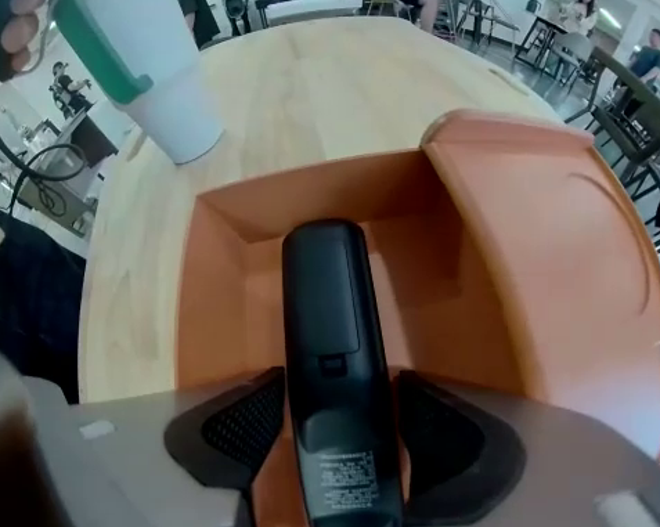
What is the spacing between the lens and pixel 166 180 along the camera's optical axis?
8.22 inches

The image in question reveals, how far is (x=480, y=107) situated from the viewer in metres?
0.203

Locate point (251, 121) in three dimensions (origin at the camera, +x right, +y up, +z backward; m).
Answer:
(-0.099, 0.176, -0.228)

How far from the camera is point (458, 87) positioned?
0.225 m

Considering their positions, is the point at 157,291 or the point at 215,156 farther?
the point at 215,156

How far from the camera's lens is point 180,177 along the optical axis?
0.674ft

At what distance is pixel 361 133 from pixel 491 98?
0.231 meters

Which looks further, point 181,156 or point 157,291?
point 181,156

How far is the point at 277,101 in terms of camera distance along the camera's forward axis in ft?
0.784

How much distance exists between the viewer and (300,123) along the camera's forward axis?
210 mm

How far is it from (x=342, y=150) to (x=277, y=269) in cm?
12.9

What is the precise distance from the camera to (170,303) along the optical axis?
5.81 inches

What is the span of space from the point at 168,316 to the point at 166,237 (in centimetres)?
7.7

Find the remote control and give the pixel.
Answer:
(328, 339)

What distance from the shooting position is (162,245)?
0.172m

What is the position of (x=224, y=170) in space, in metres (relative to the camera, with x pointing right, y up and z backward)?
(-0.108, 0.095, -0.196)

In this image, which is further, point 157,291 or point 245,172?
point 245,172

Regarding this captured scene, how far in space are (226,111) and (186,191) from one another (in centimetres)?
15.2
